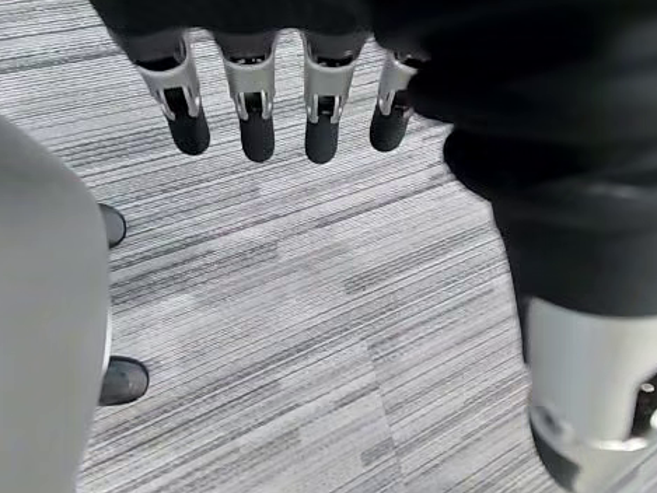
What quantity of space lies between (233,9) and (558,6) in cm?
5.9

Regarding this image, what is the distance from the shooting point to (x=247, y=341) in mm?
667

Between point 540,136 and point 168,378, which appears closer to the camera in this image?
point 540,136

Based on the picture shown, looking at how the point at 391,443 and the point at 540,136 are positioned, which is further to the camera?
the point at 391,443

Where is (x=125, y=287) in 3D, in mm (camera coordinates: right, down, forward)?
(-277, 56, 592)

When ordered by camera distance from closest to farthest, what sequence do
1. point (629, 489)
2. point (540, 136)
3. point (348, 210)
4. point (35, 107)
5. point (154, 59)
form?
point (540, 136)
point (154, 59)
point (35, 107)
point (348, 210)
point (629, 489)

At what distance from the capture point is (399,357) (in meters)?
0.800

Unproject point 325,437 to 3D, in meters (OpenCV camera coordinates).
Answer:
(-0.005, 0.322, 0.735)

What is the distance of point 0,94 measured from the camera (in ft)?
1.717

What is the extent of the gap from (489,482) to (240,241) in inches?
29.67

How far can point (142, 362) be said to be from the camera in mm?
593

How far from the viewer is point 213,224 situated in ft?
2.088

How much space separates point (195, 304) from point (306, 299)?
6.83 inches

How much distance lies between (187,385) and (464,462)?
60.4 cm

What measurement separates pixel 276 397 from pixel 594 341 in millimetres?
677

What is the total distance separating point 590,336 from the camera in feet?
0.203

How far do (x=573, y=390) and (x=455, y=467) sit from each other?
94.8 centimetres

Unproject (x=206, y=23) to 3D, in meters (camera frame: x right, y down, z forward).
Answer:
(-0.025, -0.046, 0.091)

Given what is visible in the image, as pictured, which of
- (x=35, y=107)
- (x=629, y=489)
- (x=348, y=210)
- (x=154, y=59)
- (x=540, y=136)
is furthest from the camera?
(x=629, y=489)

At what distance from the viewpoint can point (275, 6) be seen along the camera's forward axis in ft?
0.265

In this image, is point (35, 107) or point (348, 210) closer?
point (35, 107)

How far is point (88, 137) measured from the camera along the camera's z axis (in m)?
0.563

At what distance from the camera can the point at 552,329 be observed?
0.065 metres
